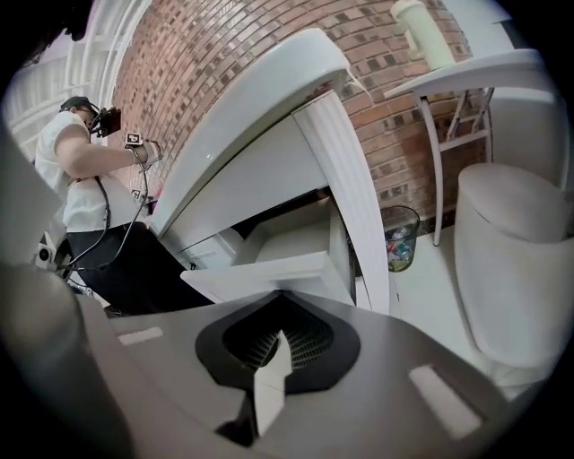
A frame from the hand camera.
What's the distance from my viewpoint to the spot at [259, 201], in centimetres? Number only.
20.8

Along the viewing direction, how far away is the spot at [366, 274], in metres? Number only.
0.246

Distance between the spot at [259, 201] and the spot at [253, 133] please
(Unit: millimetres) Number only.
100

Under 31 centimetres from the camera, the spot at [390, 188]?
no

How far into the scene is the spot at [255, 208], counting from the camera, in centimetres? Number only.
21.9

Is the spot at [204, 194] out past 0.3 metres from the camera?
no

